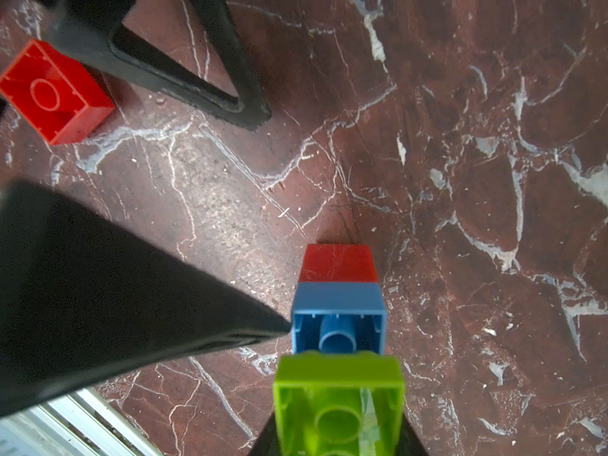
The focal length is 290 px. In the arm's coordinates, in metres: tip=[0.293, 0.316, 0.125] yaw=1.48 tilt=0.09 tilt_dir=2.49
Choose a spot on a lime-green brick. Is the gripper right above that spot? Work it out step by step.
Lime-green brick: pixel (338, 434)
Going straight down, the gripper lands at: (337, 424)
Offset right in the picture ≈ 0.000 m
Offset up in the picture ≈ 0.013 m (as if seen from straight overhead; perspective puts the point's pixel below the landing spot)
Picture right, in the arm's axes = (cos(yaw), sin(yaw)) = (cos(1.48), sin(1.48)) = (0.091, 0.996)
Picture up, in the arm's axes = (-sin(yaw), cos(yaw)) = (-0.996, 0.091)
Move = offset right × picture right + offset up × picture up = 0.000 × (0.091, 0.996) + 0.013 × (-0.996, 0.091) = (-0.013, 0.001) m
Goal = tip + move = (0.293, 0.316) + (-0.013, 0.001) = (0.280, 0.317) m
Length of the move = √((-0.013)² + 0.001²) = 0.013 m
Lined up (within 0.02 m)? 0.013 < 0.02, so yes
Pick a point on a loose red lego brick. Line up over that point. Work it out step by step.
Loose red lego brick: pixel (55, 93)
Going straight down, the gripper lands at: (337, 424)
Offset right in the picture ≈ -0.135 m
Offset up in the picture ≈ 0.097 m
Picture right, in the arm's axes = (cos(yaw), sin(yaw)) = (cos(1.48), sin(1.48)) = (0.091, 0.996)
Picture up, in the arm's axes = (-sin(yaw), cos(yaw)) = (-0.996, 0.091)
Move = offset right × picture right + offset up × picture up = -0.135 × (0.091, 0.996) + 0.097 × (-0.996, 0.091) = (-0.109, -0.126) m
Goal = tip + move = (0.293, 0.316) + (-0.109, -0.126) = (0.184, 0.190) m
Length of the move = √((-0.109)² + (-0.126)²) = 0.167 m
Lined up before the move (within 0.02 m)? 0.167 ≥ 0.02, so no
